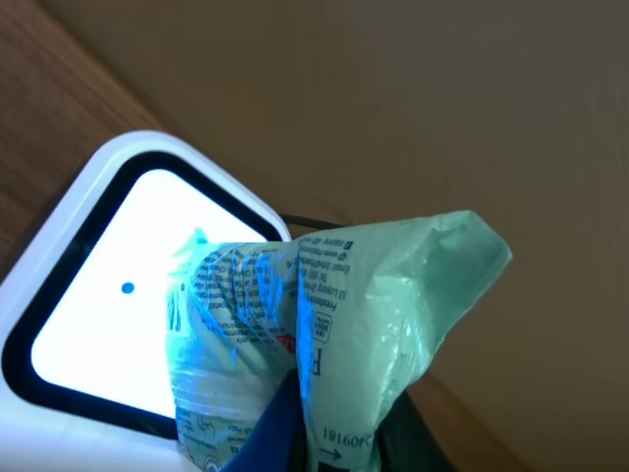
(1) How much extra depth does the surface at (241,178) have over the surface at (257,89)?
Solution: The surface at (241,178) is 5.5 cm farther back.
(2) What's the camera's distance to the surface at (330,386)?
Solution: Roughly 7.2 cm from the viewpoint.
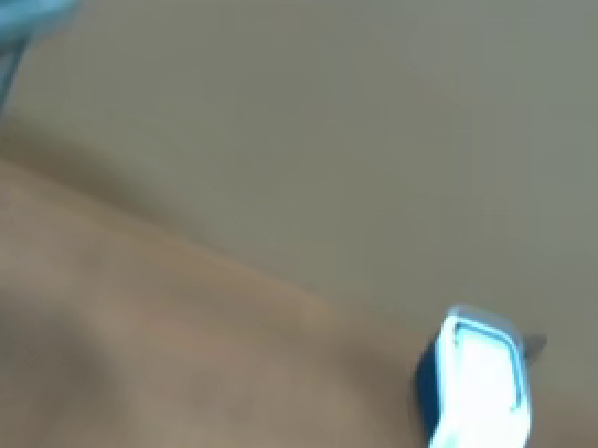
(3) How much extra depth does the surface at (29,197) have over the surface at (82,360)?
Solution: The surface at (29,197) is 15.9 cm farther back.
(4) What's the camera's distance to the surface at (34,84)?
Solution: Roughly 73.7 cm from the viewpoint.
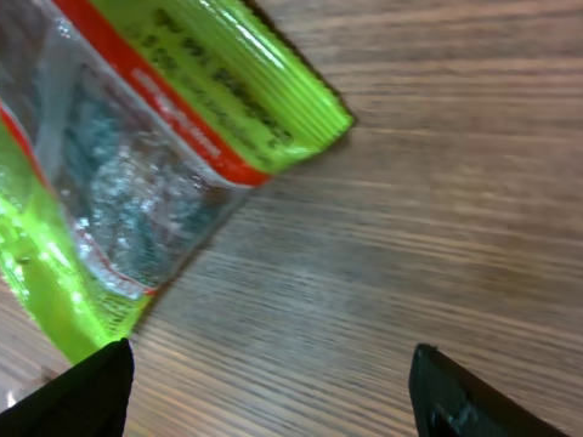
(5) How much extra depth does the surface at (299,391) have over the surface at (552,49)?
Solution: The surface at (299,391) is 7.3 cm farther back.
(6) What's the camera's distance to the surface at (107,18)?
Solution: Roughly 10.1 cm from the viewpoint.
